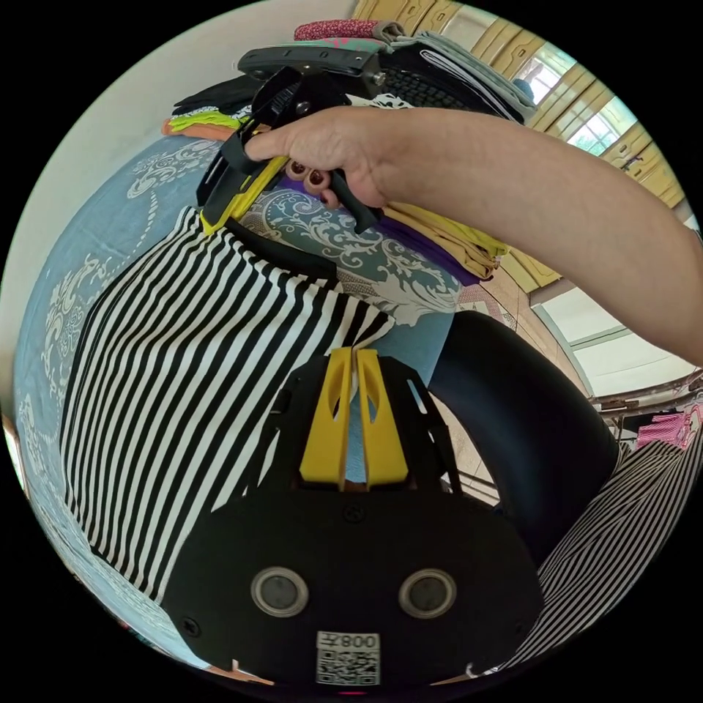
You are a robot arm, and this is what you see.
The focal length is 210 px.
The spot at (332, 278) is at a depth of 17 centimeters.
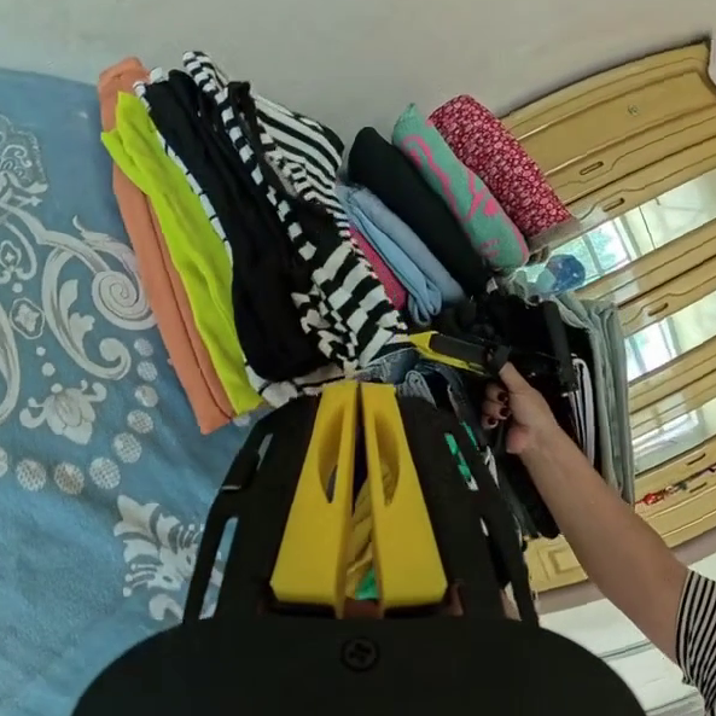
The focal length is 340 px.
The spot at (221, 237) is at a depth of 20 centimeters.
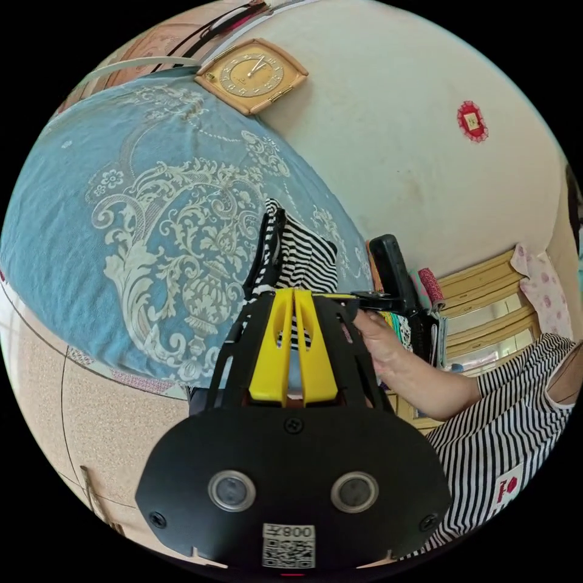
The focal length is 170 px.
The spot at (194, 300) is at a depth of 20 centimeters.
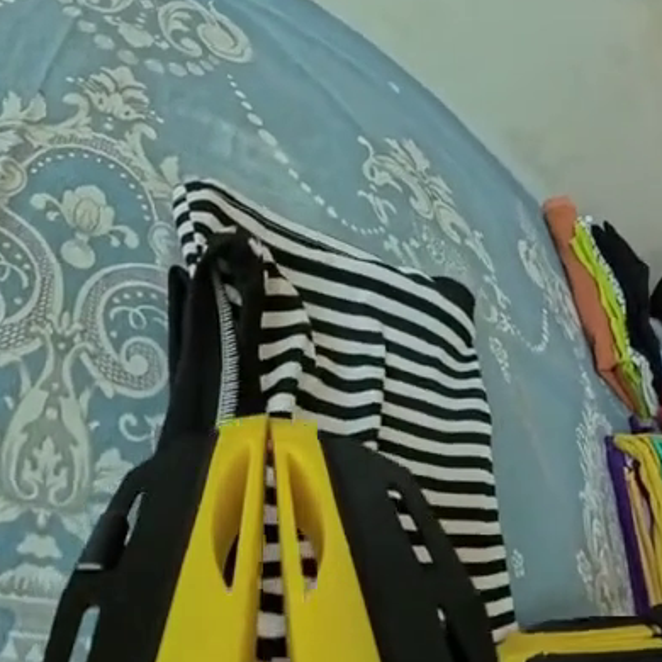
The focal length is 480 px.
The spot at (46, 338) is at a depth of 21 centimeters.
